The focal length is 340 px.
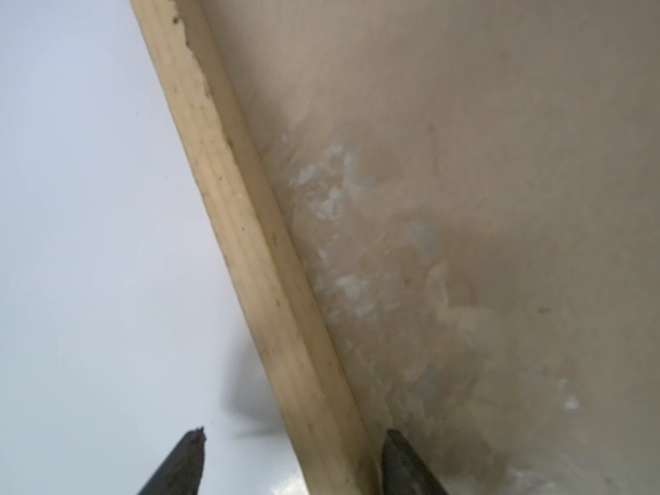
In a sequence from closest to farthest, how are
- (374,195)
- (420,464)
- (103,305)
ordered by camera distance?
1. (420,464)
2. (374,195)
3. (103,305)

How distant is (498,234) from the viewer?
0.094 meters

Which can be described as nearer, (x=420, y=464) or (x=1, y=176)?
(x=420, y=464)

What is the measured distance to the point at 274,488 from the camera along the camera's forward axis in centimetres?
10.7

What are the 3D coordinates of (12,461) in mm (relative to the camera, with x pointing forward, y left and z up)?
(140, 153, -96)

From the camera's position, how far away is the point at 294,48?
0.108 m

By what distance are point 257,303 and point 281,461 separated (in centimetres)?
5.6

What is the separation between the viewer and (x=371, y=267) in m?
0.101

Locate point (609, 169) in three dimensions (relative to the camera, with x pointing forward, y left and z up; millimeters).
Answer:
(89, -65, 17)

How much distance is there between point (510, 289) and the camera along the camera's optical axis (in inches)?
3.65

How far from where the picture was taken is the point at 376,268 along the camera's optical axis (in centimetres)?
10.1

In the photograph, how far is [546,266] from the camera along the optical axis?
9.1 centimetres

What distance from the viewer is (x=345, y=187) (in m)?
0.104

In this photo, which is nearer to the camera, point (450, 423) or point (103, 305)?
point (450, 423)

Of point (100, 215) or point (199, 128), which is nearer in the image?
point (199, 128)

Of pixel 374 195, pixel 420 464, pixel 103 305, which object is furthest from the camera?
pixel 103 305

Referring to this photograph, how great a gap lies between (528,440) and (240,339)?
8.6 centimetres

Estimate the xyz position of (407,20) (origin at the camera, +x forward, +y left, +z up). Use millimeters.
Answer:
(100, -21, 59)

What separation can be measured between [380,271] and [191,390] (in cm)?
7.9

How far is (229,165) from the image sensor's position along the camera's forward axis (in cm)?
9.0

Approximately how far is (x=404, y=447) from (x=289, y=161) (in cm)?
8.3

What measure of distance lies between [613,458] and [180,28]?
15.4 cm

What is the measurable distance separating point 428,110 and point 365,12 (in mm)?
34
